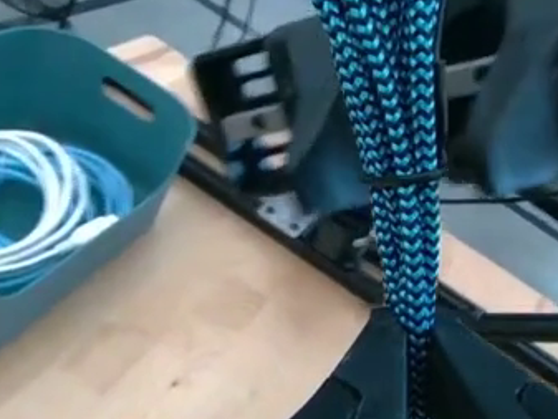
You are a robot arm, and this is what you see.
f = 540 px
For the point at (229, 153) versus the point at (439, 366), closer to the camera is the point at (439, 366).
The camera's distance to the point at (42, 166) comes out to 19 in.
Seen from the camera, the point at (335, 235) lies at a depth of 22 in.
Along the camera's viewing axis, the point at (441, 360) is 3 in out.
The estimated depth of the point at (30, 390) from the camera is 16 in.
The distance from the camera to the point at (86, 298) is 19 in.
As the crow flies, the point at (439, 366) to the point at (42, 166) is 18 in.
